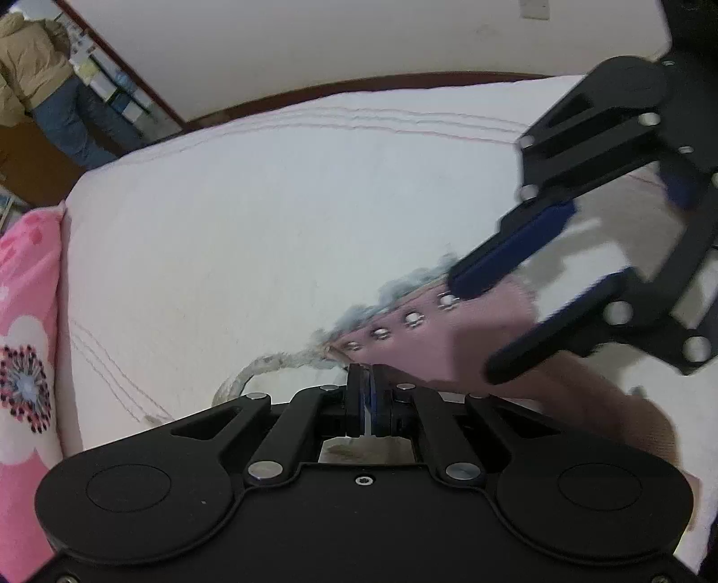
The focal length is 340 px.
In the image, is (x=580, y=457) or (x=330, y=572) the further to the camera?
(x=580, y=457)

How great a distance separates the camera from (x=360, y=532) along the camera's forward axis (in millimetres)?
44

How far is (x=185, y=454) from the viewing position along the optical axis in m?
0.059

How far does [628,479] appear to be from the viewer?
0.045 m

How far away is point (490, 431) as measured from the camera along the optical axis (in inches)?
2.91

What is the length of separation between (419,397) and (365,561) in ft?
0.200

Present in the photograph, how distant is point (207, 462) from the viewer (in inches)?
2.27

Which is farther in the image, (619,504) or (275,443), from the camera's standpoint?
(275,443)

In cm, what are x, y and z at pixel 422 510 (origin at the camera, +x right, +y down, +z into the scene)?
(1.0, 3.9, 5.0)

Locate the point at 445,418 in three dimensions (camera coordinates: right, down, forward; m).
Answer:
(0.020, 0.033, 0.081)

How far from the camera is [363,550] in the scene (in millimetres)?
40

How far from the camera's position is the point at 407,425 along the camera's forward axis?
0.094m

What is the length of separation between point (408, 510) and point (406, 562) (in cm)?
1.2

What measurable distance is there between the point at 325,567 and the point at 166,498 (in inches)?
1.27

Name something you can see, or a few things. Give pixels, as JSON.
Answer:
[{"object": "pink shoe", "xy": [471, 332]}]

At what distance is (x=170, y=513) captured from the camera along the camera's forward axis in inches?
1.64
